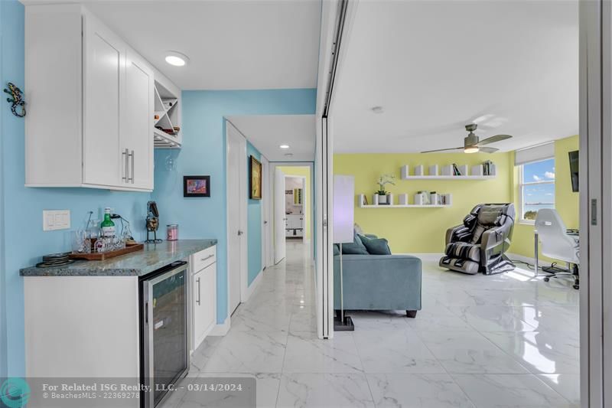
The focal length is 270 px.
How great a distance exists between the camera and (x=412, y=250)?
613 centimetres

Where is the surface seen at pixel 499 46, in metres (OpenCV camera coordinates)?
(1.43, -1.16, 2.01)

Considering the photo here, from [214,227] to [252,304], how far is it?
1.28 m

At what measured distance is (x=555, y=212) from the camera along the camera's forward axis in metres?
3.92

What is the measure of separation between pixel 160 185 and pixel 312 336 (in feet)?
6.64

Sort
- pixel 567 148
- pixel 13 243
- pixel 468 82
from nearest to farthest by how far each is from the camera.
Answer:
pixel 13 243, pixel 468 82, pixel 567 148

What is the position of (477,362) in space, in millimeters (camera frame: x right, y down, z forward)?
(1330, 1226, 2109)

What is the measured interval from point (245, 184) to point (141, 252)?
1.71 metres

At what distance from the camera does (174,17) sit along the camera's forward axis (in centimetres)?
166

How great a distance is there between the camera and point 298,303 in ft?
11.0

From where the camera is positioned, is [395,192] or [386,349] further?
[395,192]

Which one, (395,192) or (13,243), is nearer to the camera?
(13,243)

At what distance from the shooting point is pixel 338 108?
3309 millimetres

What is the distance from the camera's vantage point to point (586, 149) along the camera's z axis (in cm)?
55

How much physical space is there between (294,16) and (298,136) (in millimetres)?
1786

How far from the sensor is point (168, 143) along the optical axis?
248 centimetres

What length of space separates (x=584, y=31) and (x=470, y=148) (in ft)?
13.0

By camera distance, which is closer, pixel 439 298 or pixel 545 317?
pixel 545 317

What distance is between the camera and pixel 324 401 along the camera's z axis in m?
1.70

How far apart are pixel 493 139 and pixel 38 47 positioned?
4542mm

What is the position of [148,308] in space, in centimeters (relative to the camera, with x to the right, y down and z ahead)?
(-87, 57, 150)

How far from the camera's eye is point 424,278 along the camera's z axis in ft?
14.8

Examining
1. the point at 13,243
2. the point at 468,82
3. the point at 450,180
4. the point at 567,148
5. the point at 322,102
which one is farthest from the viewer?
the point at 450,180
